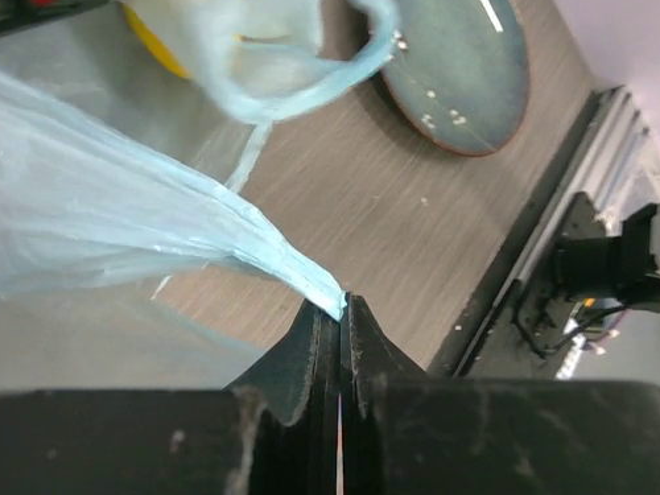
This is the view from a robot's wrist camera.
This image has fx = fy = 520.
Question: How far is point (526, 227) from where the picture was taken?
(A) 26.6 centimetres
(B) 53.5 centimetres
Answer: B

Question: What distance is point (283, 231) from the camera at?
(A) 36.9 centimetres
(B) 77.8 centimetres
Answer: A

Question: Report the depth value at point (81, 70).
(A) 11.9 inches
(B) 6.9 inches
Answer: A

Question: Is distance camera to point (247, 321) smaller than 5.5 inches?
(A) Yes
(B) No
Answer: B

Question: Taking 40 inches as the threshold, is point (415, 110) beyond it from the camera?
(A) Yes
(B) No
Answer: B

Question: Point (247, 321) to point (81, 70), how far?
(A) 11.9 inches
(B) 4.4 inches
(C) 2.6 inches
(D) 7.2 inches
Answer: D

